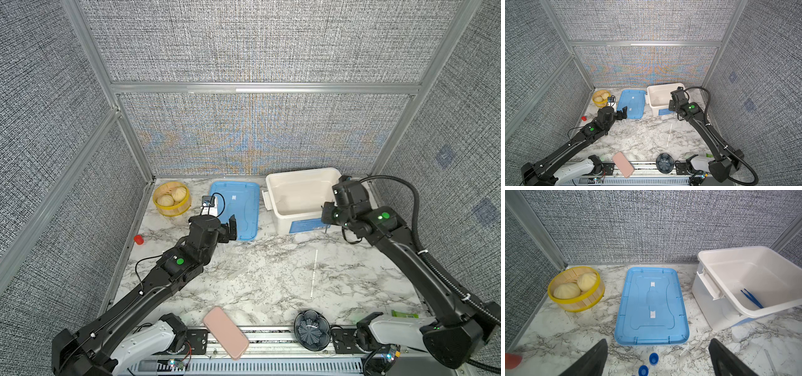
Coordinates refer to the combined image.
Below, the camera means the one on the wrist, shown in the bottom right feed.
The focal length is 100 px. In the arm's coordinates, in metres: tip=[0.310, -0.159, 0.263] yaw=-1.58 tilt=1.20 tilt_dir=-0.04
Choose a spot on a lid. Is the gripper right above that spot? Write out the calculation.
Lid: at (651, 302)
Going straight down, the gripper lands at: (651, 362)
Offset right in the picture ≈ -0.001 m
Offset up in the picture ≈ 0.202 m
Picture right, in the arm's axes = (cos(yaw), sin(yaw)) = (cos(-1.58), sin(-1.58)) = (-0.009, -1.000)
Picture up, in the arm's axes = (-sin(yaw), cos(yaw)) = (1.000, -0.009)
Move = offset right · picture right + offset up · picture up = -0.001 · (-0.009, -1.000) + 0.202 · (1.000, -0.009) = (0.202, -0.001) m
Goal = tip + move = (0.310, -0.159) + (0.202, -0.001) = (0.512, -0.160) m
Length of the move = √(0.202² + (-0.001)²) = 0.202 m
Lined up (within 0.02 m)? 0.202 ≥ 0.02, so no
